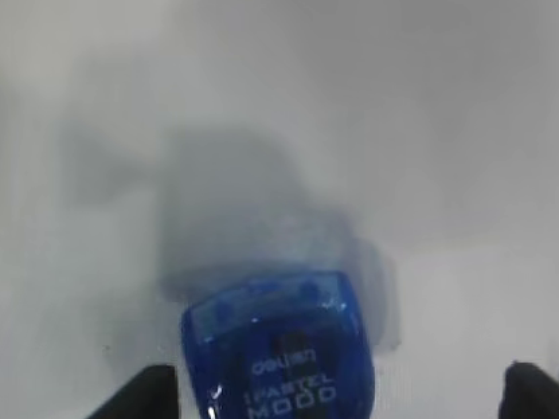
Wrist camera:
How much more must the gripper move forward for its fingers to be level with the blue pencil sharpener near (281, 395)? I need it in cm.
0.7cm
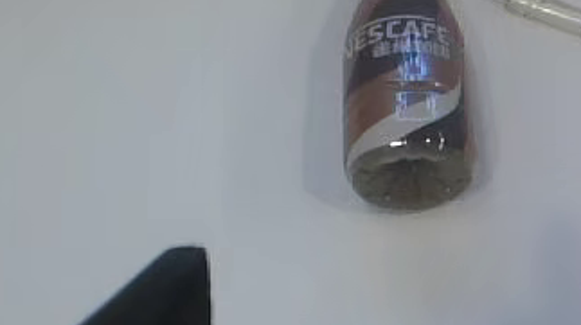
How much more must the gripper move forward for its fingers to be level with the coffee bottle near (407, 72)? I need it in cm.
24.9cm
